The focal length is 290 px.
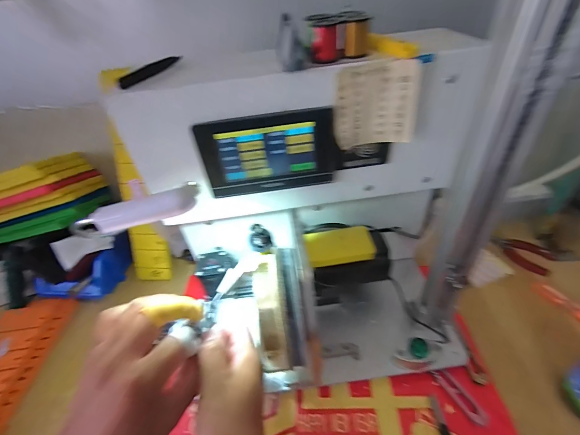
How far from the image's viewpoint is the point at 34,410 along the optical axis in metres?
0.401

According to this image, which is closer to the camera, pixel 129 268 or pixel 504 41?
pixel 504 41

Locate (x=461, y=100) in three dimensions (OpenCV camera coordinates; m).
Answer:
(0.155, -0.107, 0.266)

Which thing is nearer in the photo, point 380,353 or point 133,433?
point 133,433

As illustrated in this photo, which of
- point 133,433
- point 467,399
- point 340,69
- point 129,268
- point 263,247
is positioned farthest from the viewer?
point 129,268

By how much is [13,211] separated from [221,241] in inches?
16.78

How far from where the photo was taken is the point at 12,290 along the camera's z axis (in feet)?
1.733

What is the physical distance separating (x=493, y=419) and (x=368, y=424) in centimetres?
13.9

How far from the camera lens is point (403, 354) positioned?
358mm

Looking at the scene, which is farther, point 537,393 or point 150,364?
point 537,393

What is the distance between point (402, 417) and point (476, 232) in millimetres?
234

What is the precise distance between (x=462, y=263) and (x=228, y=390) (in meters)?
0.266

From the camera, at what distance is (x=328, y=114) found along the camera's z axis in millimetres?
281

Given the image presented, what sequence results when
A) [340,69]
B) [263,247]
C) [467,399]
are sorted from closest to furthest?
1. [340,69]
2. [263,247]
3. [467,399]

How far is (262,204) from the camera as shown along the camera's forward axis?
0.363 m

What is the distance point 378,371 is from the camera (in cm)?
37.7

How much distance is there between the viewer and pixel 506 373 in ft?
1.255

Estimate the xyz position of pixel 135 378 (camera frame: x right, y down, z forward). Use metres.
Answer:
(-0.109, 0.114, 0.207)

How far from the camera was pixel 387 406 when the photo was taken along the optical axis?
14.01 inches

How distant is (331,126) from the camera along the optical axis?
286 millimetres

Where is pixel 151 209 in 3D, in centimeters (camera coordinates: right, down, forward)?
(-10.9, -0.6, 23.1)

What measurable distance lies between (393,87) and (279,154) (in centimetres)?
12.3

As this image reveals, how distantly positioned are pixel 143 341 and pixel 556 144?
2.438 feet
